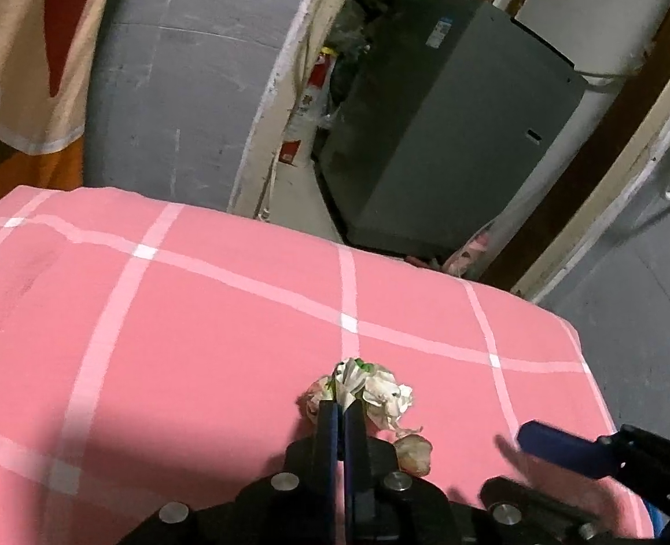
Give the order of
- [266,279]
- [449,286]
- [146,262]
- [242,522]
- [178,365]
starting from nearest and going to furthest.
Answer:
[242,522]
[178,365]
[146,262]
[266,279]
[449,286]

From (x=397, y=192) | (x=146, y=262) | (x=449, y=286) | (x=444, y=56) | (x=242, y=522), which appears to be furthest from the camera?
(x=397, y=192)

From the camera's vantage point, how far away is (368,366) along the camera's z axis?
130 mm

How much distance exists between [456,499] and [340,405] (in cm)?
7.7

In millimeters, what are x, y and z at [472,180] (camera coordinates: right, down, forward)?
(412, -287, 993)

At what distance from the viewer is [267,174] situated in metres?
0.52

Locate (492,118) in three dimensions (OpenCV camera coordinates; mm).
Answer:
(425, -436, 847)

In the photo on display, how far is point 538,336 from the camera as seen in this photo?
24.5cm

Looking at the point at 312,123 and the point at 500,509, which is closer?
the point at 500,509

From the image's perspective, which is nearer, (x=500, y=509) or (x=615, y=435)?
(x=500, y=509)

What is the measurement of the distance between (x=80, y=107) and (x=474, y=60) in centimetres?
82.8

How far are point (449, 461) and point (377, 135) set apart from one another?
3.206 ft

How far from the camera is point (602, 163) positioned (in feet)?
2.05

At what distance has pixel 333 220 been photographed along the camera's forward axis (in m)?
1.21

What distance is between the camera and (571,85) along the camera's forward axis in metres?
0.79

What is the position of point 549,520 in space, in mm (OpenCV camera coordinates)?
(79, 86, 87)

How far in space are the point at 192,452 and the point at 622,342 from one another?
2.977 feet

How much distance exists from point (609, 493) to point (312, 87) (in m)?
1.39

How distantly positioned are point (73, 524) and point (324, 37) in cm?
52.6

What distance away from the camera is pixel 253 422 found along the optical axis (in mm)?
118

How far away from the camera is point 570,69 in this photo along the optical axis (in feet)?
2.44

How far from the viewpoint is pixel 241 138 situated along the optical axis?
461mm

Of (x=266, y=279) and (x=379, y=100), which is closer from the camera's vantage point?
(x=266, y=279)
